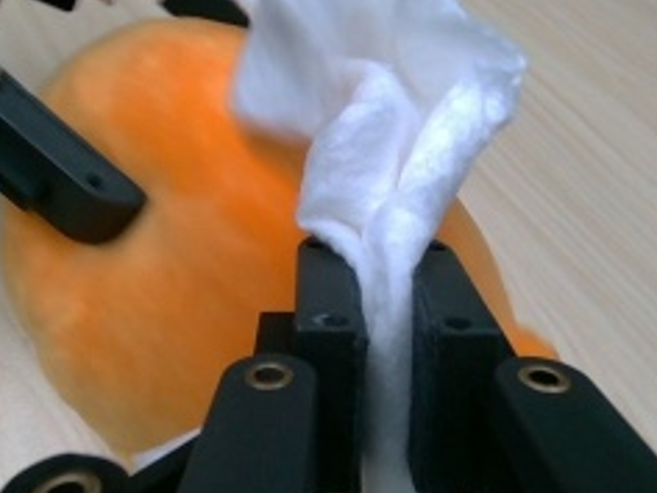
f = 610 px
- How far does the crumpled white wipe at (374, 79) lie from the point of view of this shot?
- The distance from the camera to the crumpled white wipe at (374, 79) is 4.2 in.
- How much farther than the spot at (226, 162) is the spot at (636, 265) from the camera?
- The depth gap between the spot at (226, 162) and the farther spot at (636, 265) is 6.3 in.
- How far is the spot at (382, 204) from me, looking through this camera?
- The camera depth at the spot at (382, 204) is 3.7 in.
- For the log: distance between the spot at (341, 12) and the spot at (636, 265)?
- In the real scene, the spot at (341, 12) and the spot at (636, 265) are separated by 8.5 in, point to point.
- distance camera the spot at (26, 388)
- The image puts the spot at (26, 388) at a depth of 7.9 in.
